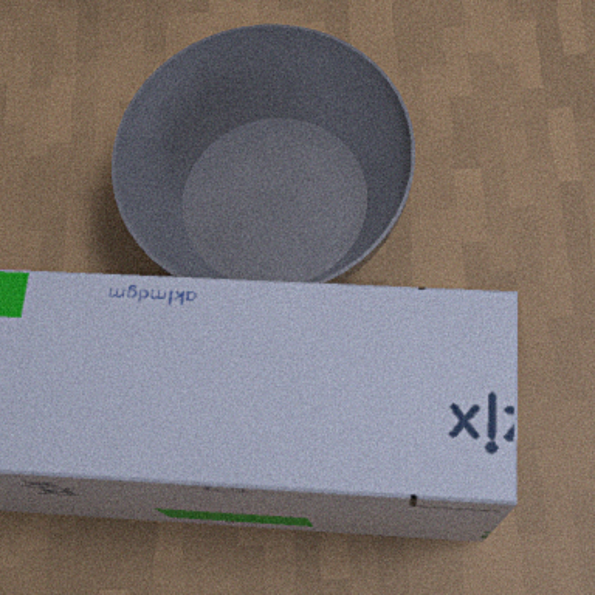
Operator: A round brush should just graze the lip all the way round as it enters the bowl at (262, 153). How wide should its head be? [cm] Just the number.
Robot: 9.4
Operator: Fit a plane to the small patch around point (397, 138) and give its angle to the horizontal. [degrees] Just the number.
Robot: 72
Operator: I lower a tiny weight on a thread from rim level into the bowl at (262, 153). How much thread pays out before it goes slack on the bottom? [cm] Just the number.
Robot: 3.4
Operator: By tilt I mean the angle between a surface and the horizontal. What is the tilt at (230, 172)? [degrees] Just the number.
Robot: 0
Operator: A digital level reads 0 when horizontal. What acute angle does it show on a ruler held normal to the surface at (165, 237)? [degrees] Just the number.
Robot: 31
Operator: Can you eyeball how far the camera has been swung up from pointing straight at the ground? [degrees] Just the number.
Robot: 20
